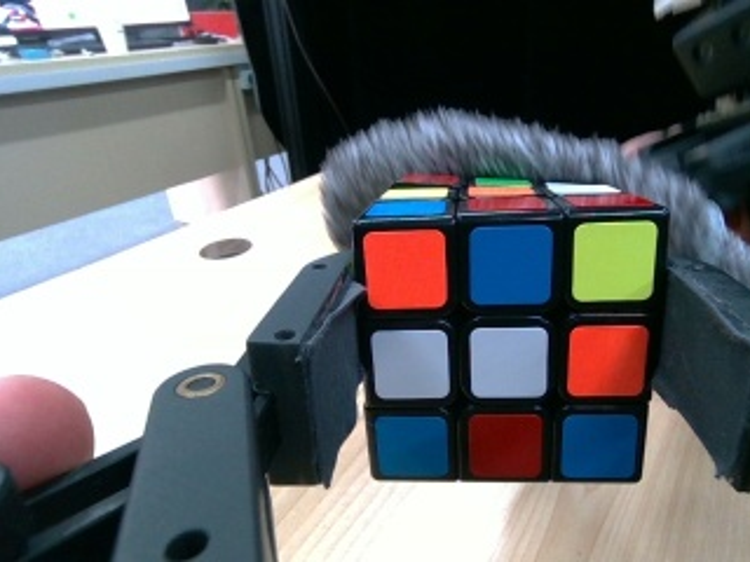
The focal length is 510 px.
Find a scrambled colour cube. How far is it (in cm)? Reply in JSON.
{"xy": [505, 336], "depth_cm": 9.8}
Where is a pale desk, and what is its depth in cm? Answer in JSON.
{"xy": [99, 129], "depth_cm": 144.7}
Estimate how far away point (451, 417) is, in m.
0.107
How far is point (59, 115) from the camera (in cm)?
135.7
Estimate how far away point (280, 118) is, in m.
1.589
